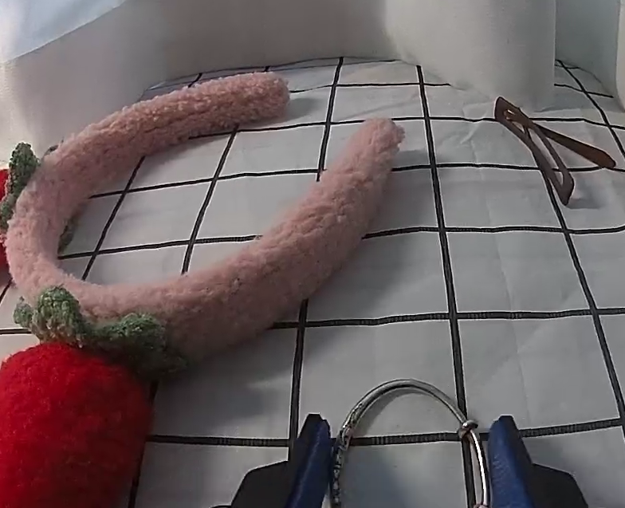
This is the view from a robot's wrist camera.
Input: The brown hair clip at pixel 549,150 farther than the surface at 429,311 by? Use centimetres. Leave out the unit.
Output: 5
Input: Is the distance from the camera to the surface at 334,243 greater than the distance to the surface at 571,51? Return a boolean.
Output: false
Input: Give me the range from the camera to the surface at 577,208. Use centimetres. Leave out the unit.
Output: 17
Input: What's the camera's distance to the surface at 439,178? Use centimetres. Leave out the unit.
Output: 19
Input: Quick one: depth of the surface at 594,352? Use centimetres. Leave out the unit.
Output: 13
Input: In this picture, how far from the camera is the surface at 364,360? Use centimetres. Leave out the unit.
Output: 14
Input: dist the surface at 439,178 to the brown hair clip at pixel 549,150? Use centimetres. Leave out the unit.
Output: 5
